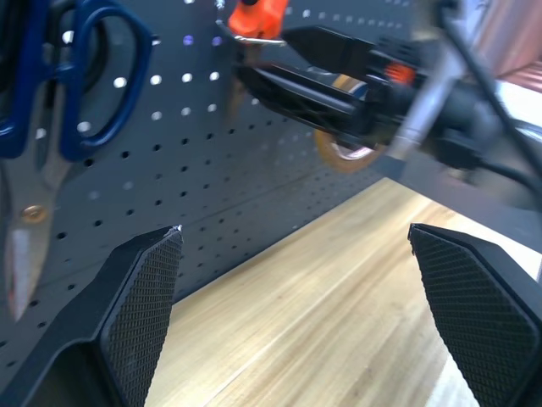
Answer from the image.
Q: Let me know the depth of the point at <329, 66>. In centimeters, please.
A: 24.6 cm.
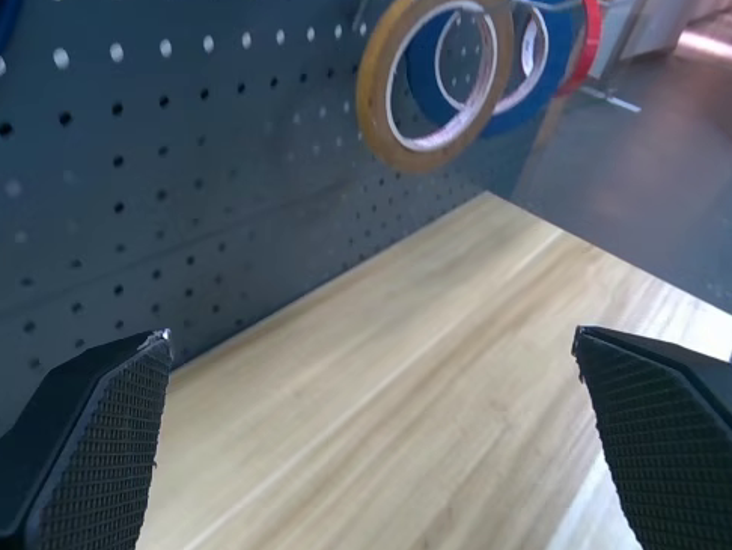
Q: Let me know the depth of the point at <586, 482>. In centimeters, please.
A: 37.2 cm.
